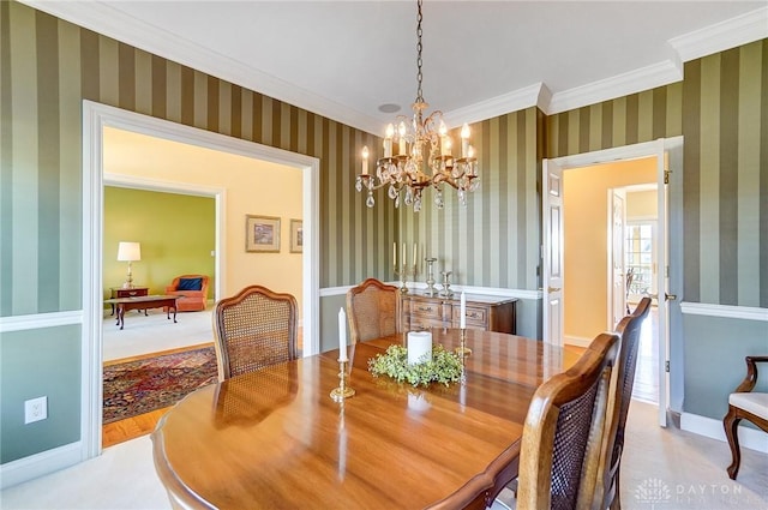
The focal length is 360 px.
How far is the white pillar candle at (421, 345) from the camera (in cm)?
151.0
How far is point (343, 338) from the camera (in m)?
1.290
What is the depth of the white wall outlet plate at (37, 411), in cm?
204.7
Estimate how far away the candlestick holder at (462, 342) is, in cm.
185.3
